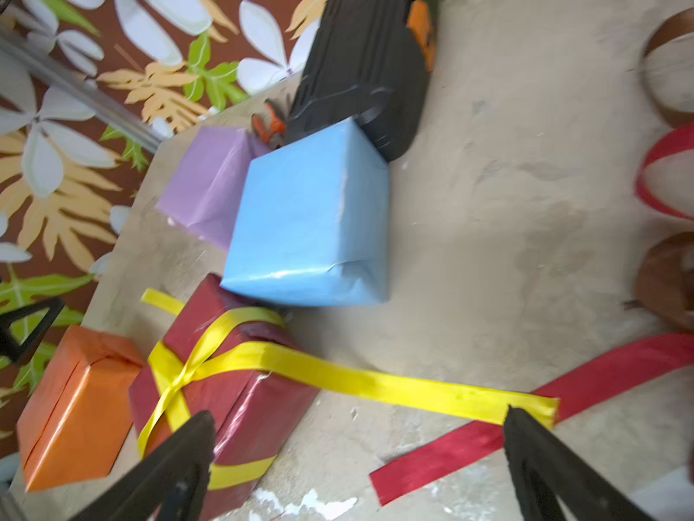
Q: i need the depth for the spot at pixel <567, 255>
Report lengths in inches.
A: 7.7 in or so.
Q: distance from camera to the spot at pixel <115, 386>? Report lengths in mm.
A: It's about 383 mm away.
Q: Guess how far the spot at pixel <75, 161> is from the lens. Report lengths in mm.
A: Close to 676 mm.
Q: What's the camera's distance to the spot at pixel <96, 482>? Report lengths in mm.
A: Its depth is about 405 mm.
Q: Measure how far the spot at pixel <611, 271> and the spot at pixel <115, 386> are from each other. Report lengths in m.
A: roughly 0.526 m
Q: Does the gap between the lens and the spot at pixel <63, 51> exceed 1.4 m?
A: no
